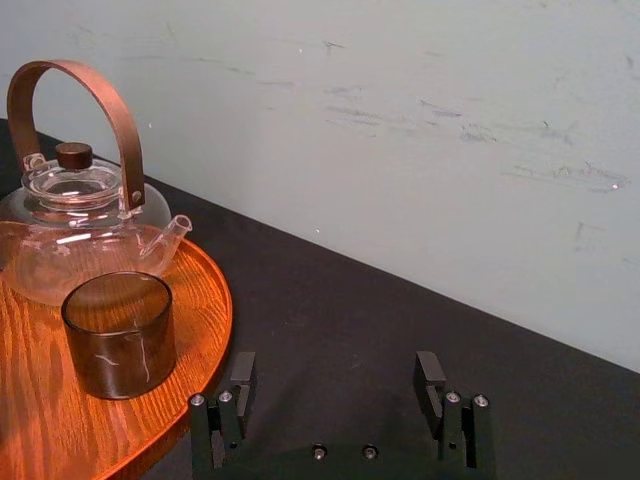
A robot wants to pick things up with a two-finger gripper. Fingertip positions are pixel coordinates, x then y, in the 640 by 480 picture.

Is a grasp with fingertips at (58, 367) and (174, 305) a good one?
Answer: Yes

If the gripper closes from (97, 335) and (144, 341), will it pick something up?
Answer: No

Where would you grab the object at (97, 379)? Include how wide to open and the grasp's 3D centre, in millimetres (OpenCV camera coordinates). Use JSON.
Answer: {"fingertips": [[49, 346], [187, 319]], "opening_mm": 86, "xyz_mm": [-137, 59, 269]}

